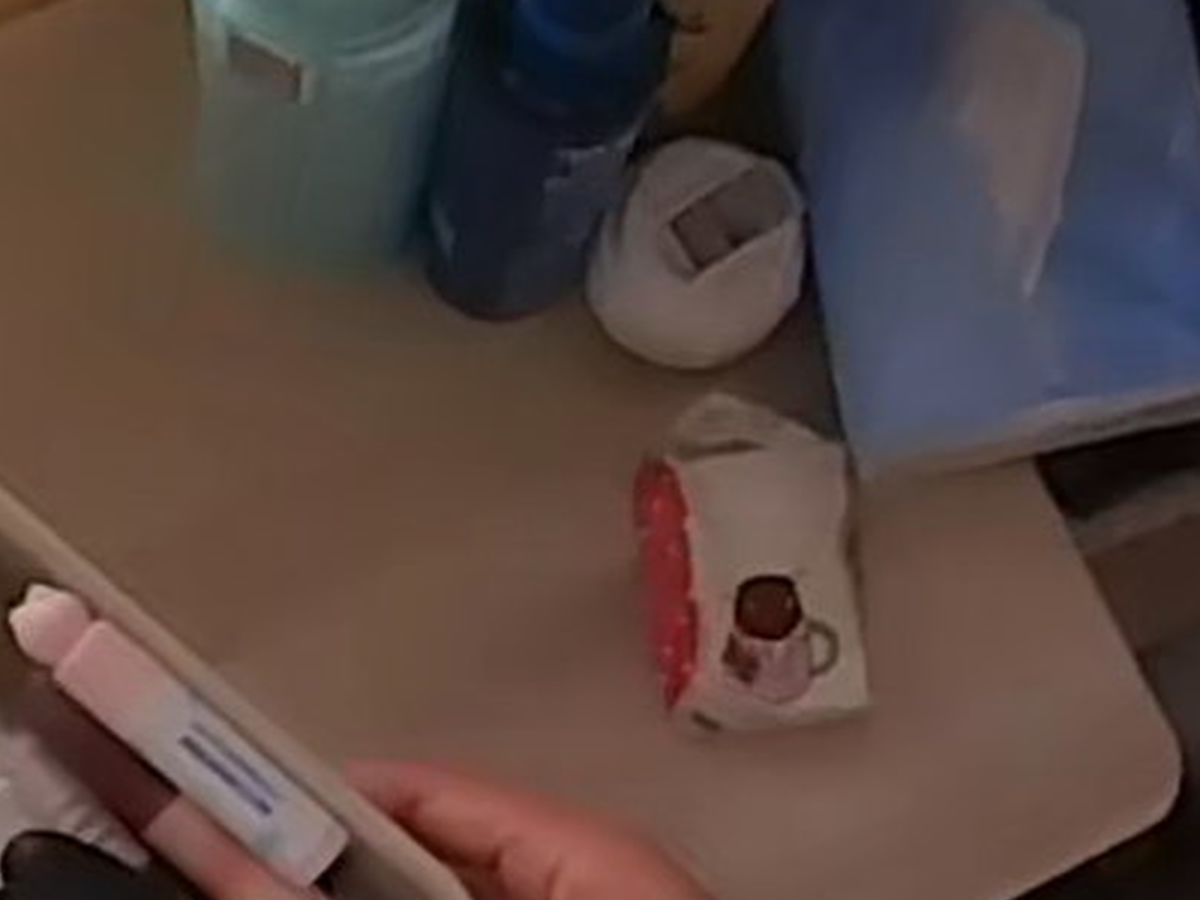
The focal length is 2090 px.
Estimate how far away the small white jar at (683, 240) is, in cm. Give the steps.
Endpoints: (696, 137), (696, 372)
Real size ~ 6.3 cm
Apparent size = 372 - 137 = 235 px
Depth = focal length * real size / apparent size = 2090 * 6.3 / 235 = 56.0 cm
